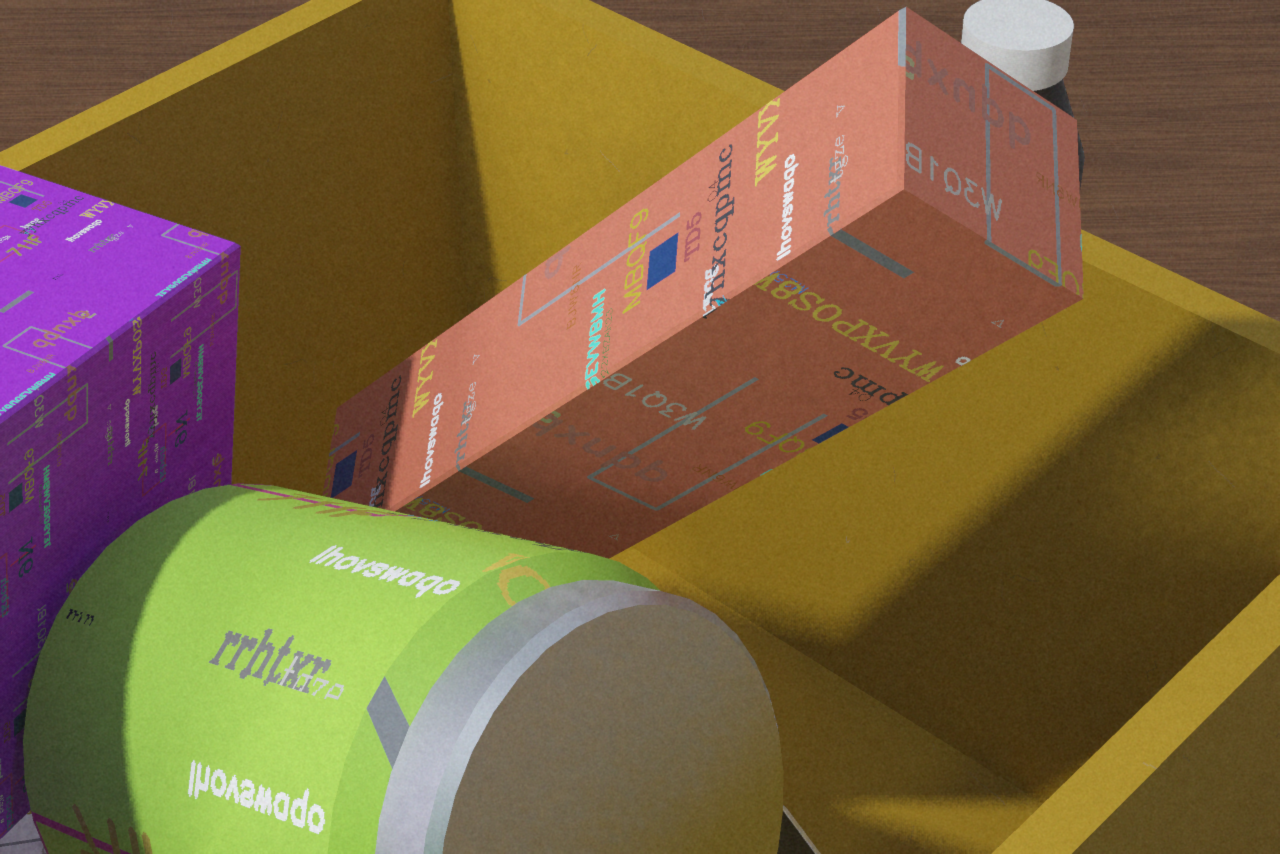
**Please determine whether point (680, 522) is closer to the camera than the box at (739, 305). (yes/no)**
no

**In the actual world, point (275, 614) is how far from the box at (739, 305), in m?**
0.095

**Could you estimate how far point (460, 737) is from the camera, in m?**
0.356

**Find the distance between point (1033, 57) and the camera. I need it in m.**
0.637

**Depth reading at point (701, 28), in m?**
2.566

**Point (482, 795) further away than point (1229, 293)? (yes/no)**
no

